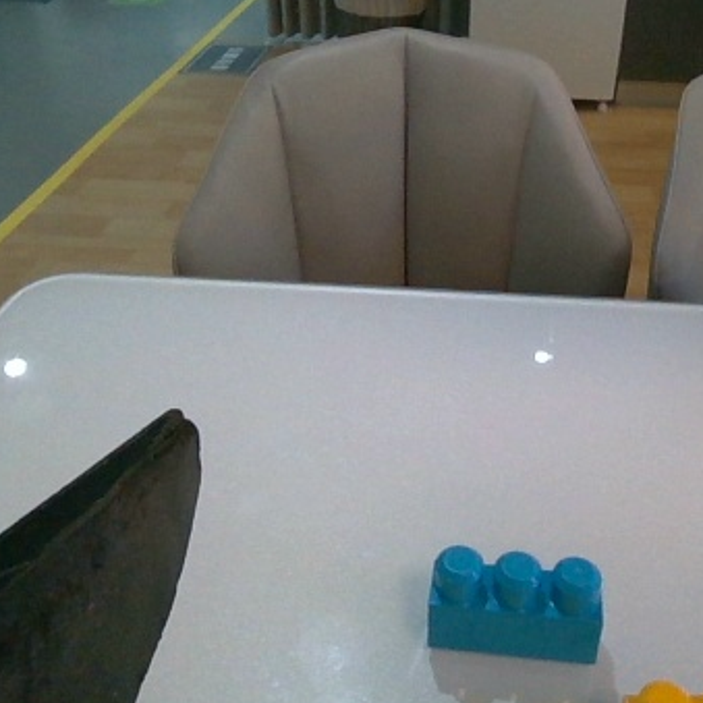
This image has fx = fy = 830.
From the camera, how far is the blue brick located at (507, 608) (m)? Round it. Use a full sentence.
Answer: In camera coordinates, the blue brick located at (507, 608) has a depth of 0.44 m.
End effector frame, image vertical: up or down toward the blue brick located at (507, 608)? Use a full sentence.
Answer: Seen from the hand camera, aiming at the blue brick located at (507, 608) calls for a shift down.
